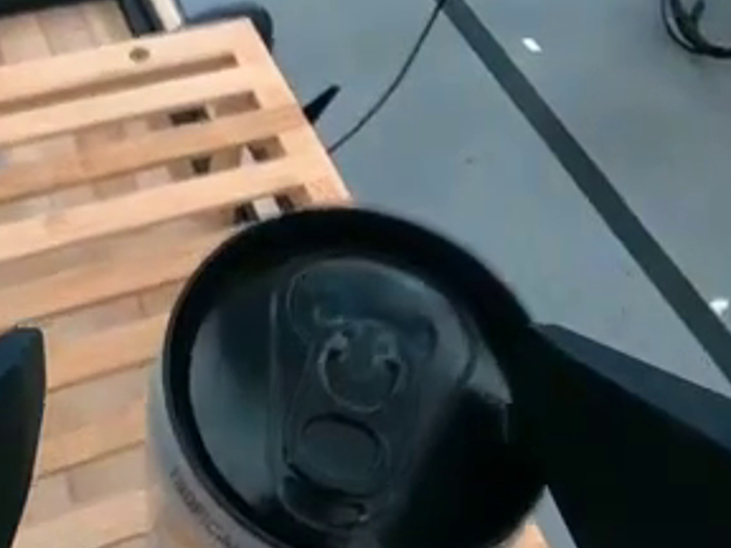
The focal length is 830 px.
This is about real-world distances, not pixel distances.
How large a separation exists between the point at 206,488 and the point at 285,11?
1.903m

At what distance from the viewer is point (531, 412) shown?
11.0 cm

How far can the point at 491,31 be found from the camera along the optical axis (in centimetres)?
200.9

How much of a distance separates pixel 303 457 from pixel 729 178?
195.6 cm

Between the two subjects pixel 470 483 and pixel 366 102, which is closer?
pixel 470 483

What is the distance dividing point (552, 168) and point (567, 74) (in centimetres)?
31.4

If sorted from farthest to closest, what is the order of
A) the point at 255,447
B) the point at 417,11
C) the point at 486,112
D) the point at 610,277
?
the point at 417,11 → the point at 486,112 → the point at 610,277 → the point at 255,447

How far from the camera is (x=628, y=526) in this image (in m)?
0.092

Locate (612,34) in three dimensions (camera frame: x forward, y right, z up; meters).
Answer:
(2.096, 0.591, 0.589)

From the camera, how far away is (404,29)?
6.369ft

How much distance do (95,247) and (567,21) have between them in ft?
6.507

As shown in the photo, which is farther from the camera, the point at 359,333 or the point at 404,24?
the point at 404,24

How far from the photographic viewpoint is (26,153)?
1.035ft

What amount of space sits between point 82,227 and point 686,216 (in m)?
1.686

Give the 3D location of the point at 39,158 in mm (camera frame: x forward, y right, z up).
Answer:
(312, -132, 46)

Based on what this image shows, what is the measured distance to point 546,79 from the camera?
6.392 ft

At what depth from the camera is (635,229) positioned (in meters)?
1.744

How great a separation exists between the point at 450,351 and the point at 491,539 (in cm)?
2.6

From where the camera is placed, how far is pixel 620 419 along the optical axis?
0.091 meters

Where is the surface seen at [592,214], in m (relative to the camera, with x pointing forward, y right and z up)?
(1.745, 0.443, 0.124)

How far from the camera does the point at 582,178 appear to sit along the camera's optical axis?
1794mm

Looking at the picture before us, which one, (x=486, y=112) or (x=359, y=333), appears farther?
(x=486, y=112)

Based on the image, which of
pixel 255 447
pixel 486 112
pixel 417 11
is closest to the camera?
pixel 255 447
